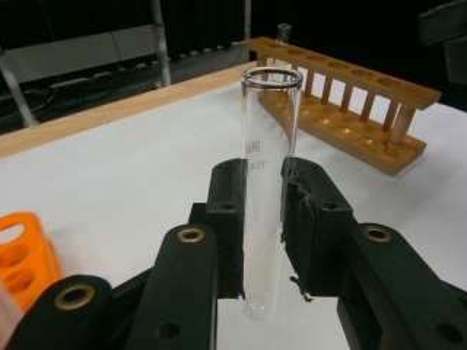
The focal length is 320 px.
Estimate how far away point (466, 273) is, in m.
0.241
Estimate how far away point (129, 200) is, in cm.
30.4
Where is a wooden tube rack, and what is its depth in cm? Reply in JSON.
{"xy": [377, 142], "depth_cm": 35.8}
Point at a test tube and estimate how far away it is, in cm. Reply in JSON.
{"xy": [270, 83], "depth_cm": 7.3}
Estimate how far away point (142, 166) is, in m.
0.345
